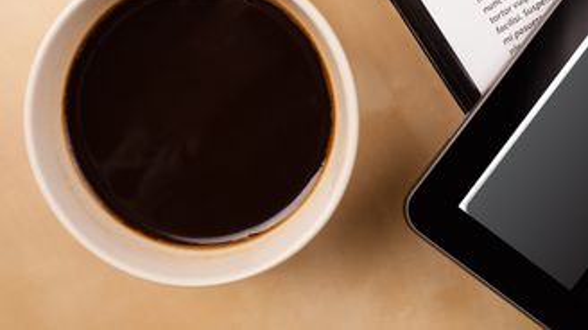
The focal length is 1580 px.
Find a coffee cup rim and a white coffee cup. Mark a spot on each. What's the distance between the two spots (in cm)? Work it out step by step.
Coffee cup rim: at (339, 99), depth ≈ 41.9 cm
White coffee cup: at (54, 137), depth ≈ 41.7 cm
Gap in the image plane ≈ 7.6 cm
Depth gap = 41.9 − 41.7 = 0.2 cm
Distance = √(gap in the image plane² + depth gap²) = √(7.6² + 0.2²) = 7.6 cm
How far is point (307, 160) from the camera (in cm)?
44.6
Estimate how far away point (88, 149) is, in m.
0.435
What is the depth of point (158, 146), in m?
0.440
